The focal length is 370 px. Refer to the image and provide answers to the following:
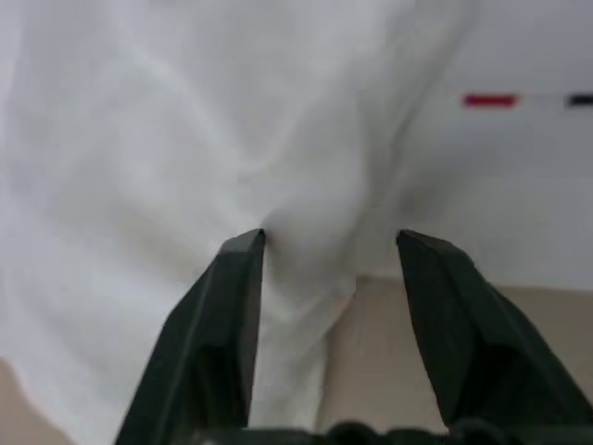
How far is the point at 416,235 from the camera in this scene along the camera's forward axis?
94 millimetres

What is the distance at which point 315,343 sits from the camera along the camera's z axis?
0.11m

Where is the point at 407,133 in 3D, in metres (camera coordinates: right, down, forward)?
(0.029, -0.023, 0.095)

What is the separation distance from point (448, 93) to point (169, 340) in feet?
0.28

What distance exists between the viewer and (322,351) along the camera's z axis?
114 millimetres

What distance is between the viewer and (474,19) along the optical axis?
9.0cm

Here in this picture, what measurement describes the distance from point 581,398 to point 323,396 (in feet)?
0.25

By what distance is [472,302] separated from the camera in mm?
68

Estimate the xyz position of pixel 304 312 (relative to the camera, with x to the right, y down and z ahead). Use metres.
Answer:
(0.003, 0.027, 0.110)

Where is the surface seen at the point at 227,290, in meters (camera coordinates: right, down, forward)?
(-0.013, 0.013, 0.070)

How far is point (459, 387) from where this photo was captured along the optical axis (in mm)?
69

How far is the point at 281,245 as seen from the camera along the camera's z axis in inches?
3.98

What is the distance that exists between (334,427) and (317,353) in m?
0.06

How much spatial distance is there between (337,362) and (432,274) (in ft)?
0.16

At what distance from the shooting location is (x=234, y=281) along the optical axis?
71mm

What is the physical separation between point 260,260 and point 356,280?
2.8 centimetres

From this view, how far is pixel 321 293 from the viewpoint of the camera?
10.6cm
